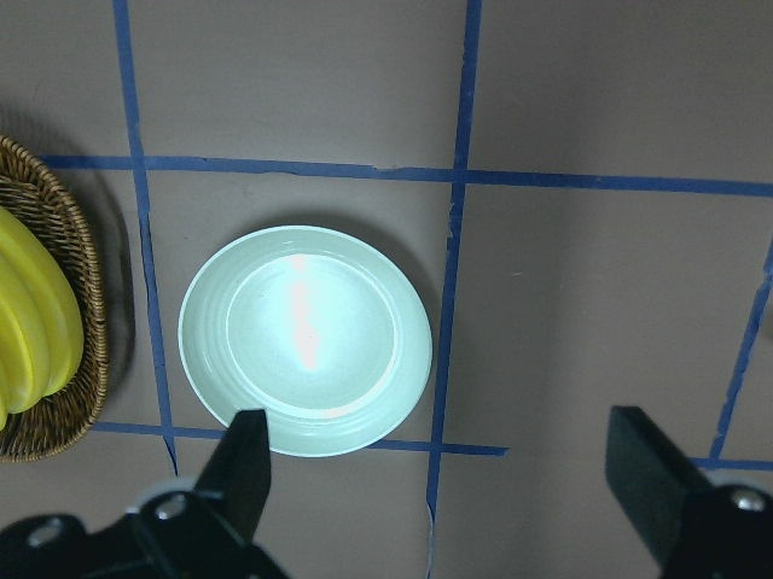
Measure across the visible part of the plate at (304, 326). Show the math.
Physical size: about 19.4 cm
Edges: (194, 280), (418, 398)
Size in the image = sqrt((418 - 194)^2 + (398 - 280)^2) = 253 px
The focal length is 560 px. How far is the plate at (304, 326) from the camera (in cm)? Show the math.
Distance = focal length * physical size / size in the image = 560 * 19.4 / 253 = 42.9 cm
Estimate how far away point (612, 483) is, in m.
0.143
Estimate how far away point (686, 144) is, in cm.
39.7
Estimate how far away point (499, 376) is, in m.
0.465
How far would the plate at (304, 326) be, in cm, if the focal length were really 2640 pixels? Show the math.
Distance = focal length * physical size / size in the image = 2640 * 19.4 / 253 = 202.4 cm
